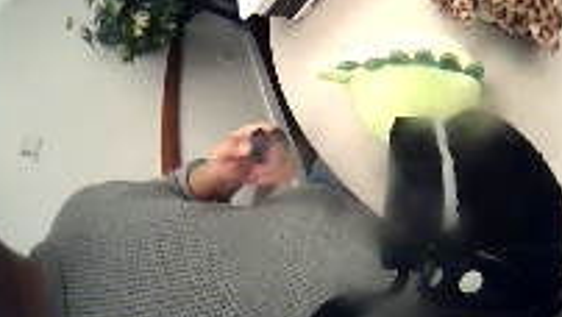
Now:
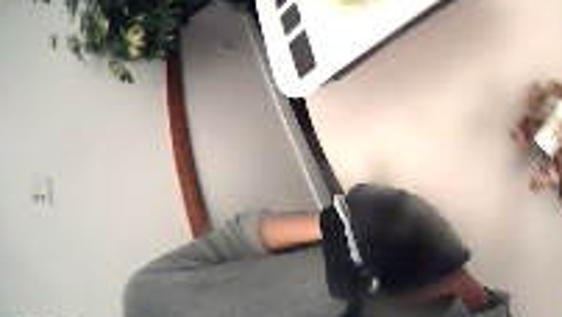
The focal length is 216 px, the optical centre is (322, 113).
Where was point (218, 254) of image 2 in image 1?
[169, 187]
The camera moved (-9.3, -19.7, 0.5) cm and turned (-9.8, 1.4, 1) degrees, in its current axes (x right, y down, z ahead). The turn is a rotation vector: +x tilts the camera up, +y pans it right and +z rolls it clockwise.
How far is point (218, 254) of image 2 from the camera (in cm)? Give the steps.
Same point in image 1: (169, 187)
Lens distortion: too large to triangulate
Depth by eye: about 35.8 cm
